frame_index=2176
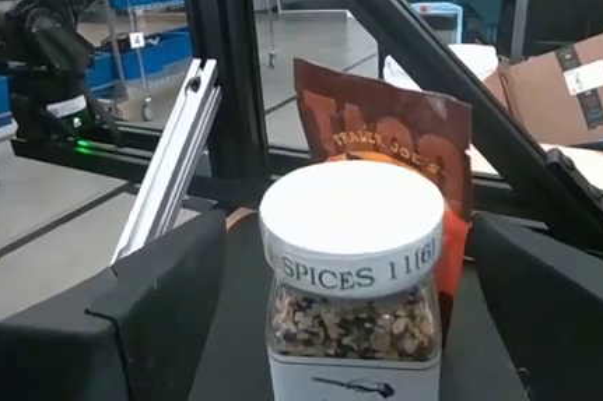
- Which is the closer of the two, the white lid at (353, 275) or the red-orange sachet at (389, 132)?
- the white lid
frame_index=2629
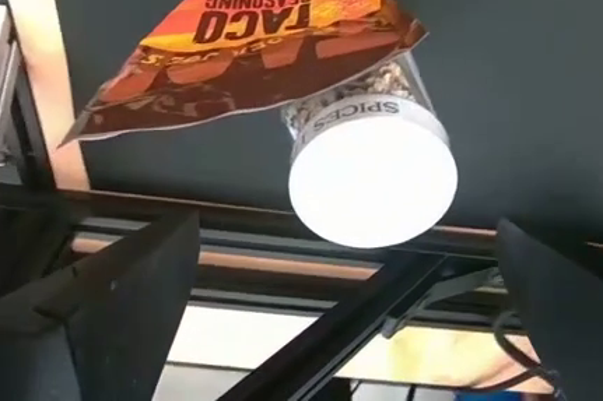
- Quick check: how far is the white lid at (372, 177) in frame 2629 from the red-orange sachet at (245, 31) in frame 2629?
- ~5.8cm
